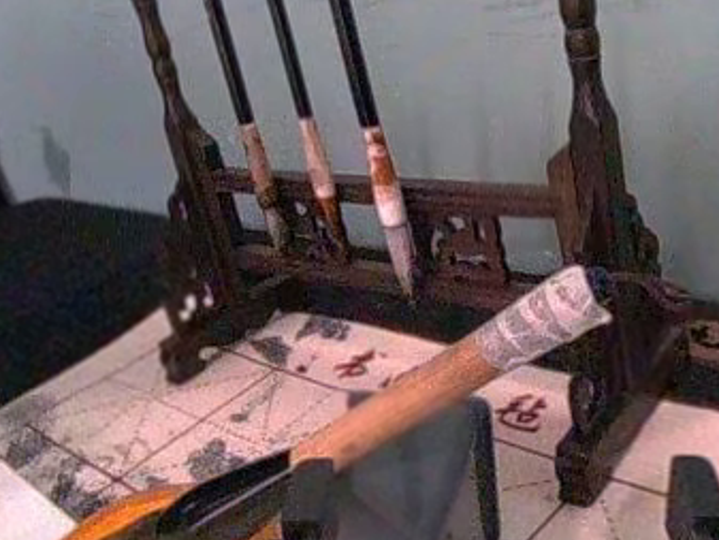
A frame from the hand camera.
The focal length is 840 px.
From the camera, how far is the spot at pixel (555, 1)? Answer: 408mm.
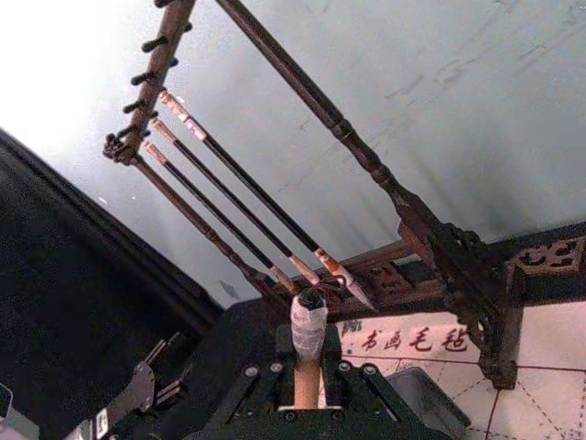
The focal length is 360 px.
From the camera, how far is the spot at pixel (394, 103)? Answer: 327mm.
